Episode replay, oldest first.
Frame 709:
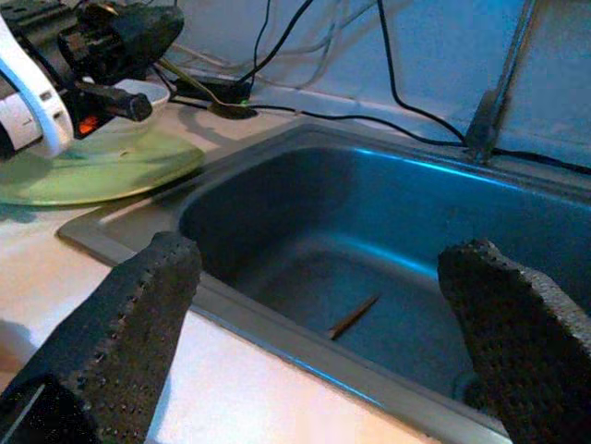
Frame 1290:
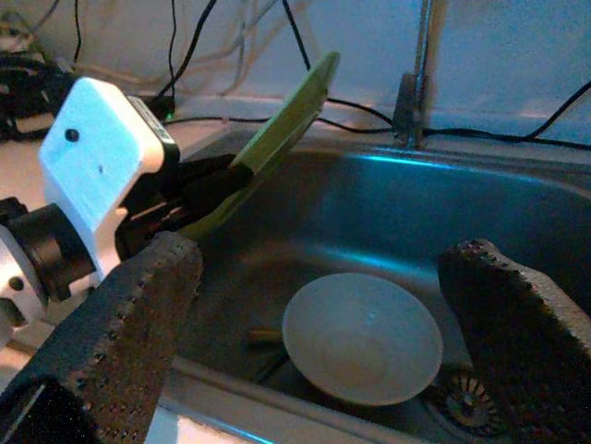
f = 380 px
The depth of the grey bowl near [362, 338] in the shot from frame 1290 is 41.3 cm.
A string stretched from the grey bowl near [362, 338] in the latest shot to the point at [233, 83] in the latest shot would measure 44.5 cm.
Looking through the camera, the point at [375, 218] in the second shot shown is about 50.9 cm away.
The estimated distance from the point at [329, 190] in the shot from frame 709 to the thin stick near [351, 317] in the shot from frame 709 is 18.5 cm.
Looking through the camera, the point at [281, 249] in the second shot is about 55.9 cm away.
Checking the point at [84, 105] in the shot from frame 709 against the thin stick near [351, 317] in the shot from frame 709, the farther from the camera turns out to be the thin stick near [351, 317] in the shot from frame 709.
